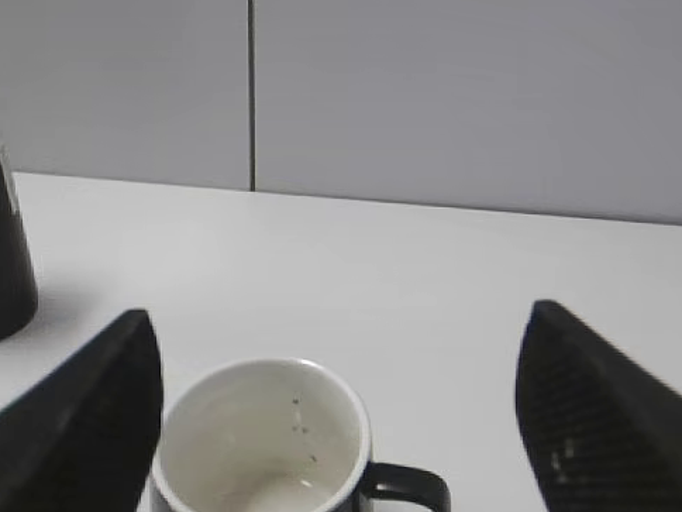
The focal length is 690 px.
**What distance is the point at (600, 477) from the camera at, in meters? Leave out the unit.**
0.092

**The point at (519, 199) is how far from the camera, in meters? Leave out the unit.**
0.540

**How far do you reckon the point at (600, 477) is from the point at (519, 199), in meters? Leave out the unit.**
0.466

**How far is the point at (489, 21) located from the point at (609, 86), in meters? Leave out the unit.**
0.099

